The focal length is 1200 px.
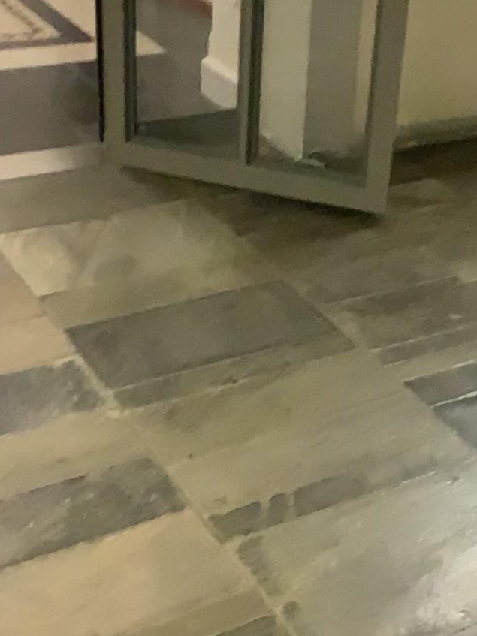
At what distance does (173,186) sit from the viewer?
134 inches

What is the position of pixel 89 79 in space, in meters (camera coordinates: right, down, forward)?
(-0.47, -0.75, 3.78)

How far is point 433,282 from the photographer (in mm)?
2998

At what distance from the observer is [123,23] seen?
11.8 ft

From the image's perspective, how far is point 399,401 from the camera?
99.6 inches

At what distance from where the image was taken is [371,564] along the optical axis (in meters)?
2.10

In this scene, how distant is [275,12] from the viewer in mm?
3340

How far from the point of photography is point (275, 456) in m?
2.34

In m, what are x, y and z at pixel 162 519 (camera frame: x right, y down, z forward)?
(-0.13, 0.36, 2.17)

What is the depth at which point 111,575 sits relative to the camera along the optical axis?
6.72 feet

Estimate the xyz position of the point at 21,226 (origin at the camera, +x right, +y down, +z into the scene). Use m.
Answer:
(-0.56, -0.24, 3.14)

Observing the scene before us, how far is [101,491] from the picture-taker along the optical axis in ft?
7.34
